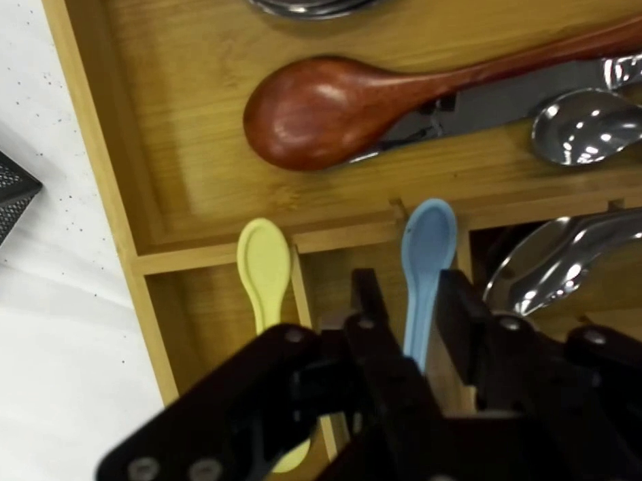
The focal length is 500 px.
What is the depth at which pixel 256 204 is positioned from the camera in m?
0.21

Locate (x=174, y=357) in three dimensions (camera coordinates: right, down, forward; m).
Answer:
(-0.061, 0.049, 0.207)

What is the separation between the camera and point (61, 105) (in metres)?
0.32

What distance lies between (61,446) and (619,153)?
433 millimetres

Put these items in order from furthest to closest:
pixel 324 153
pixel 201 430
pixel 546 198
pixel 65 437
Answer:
pixel 65 437 → pixel 324 153 → pixel 546 198 → pixel 201 430

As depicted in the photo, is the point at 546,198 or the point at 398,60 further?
the point at 398,60

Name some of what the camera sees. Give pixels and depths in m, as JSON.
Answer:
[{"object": "light blue spoon", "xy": [429, 247], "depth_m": 0.170}, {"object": "yellow spoon", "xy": [264, 264], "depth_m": 0.180}, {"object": "metal utensil", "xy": [553, 261], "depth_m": 0.184}, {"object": "brown wooden spoon", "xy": [315, 111], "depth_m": 0.181}, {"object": "blue-handled scoop", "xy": [594, 128], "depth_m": 0.180}, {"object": "tray", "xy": [91, 146], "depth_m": 0.175}]

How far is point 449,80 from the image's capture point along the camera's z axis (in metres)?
0.18

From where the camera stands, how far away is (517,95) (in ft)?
0.59

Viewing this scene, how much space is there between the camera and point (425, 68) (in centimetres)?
18.8

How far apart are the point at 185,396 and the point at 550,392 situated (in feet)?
0.23

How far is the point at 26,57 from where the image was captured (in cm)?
31.2

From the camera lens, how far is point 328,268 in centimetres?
21.3

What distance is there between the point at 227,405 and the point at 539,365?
0.06 m

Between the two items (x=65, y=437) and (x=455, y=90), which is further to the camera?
(x=65, y=437)

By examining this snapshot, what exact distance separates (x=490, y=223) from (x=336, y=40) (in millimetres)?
88

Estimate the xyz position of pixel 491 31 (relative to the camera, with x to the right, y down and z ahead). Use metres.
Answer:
(0.063, -0.077, 0.183)

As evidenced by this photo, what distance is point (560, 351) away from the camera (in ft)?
0.39
